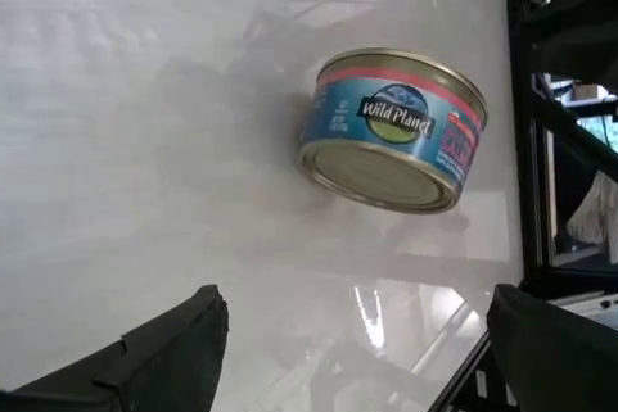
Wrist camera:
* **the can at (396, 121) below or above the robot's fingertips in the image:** above
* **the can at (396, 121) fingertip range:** 9.6 cm
